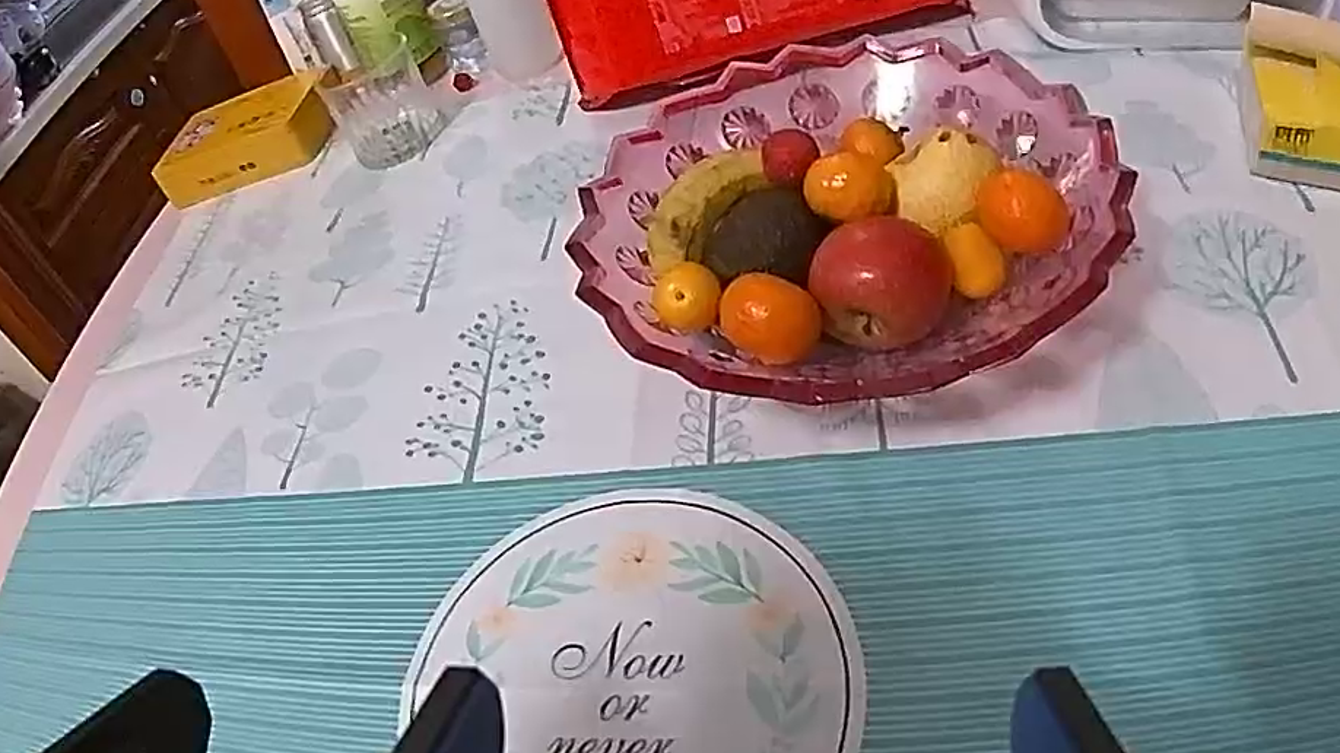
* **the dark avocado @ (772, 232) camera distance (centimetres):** 42
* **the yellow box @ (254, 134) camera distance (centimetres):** 66
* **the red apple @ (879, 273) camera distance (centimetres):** 39
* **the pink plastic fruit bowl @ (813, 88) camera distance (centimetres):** 50
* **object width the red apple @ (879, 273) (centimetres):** 7
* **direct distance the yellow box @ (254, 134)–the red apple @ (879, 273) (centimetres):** 60
